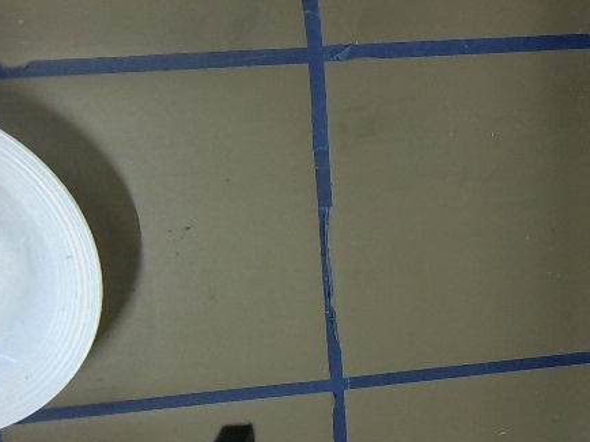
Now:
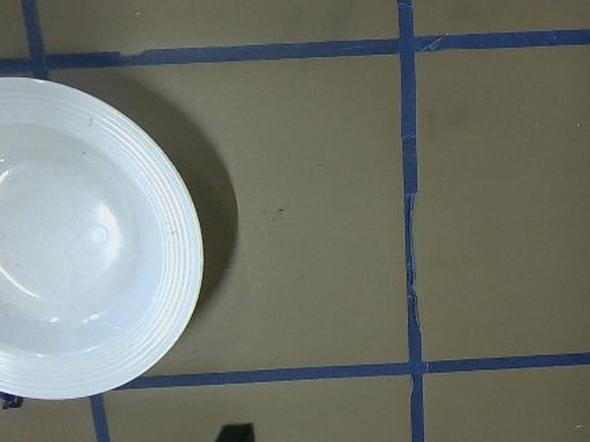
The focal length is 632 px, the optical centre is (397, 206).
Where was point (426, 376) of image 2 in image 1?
[347, 392]
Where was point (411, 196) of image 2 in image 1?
[325, 210]
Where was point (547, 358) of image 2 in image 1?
[469, 367]
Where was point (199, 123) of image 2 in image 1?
[94, 138]
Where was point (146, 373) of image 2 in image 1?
[47, 405]
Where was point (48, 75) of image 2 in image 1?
out of view
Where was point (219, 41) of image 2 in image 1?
[113, 51]
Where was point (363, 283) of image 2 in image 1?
[279, 301]
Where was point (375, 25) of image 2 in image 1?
[281, 33]
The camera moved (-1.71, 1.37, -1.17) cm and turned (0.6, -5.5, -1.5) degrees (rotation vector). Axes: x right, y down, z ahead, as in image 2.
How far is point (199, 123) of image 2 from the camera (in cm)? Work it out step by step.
Match in image 1: (94, 138)
Lens distortion: small
With the camera's turn undone = (94, 138) rotated by (-0.6, 5.5, 1.5) degrees = (168, 140)
Disparity in x = 168 - 199 = -31 px
Pixels from centre = 168 - 397 = -229 px
Depth = (focal length × move right - pixels from centre × move ahead) / disparity = (632 × (-1.71) - (-229) × (-1.17)) / (-31) = (-1080.72 - 267.93) / (-31) = -1348.65 / (-31) = 43.5 cm
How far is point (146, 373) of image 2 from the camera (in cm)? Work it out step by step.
Match in image 1: (47, 405)
Lens distortion: small
With the camera's turn undone = (47, 405) rotated by (-0.6, 5.5, 1.5) degrees = (117, 395)
Disparity in x = 117 - 146 = -29 px
Pixels from centre = 117 - 397 = -280 px
Depth = (focal length × move right - pixels from centre × move ahead) / disparity = (632 × (-1.71) - (-280) × (-1.17)) / (-29) = (-1080.72 - 327.6) / (-29) = -1408.32 / (-29) = 48.6 cm
